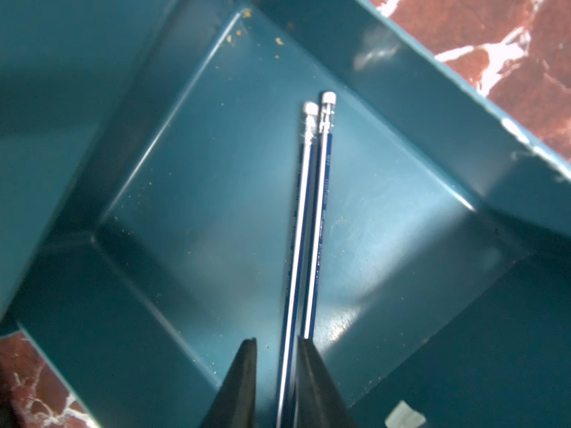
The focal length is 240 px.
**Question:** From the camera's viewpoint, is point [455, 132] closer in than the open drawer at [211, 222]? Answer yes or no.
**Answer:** Yes.

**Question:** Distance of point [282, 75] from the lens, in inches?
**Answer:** ~5.2 in.

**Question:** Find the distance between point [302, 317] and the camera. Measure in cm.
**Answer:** ~13.9 cm.

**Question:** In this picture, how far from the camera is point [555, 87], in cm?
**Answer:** ~11.7 cm.

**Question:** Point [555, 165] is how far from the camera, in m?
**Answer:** ~0.067 m.

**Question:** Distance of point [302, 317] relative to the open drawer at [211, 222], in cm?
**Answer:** ~7.6 cm.

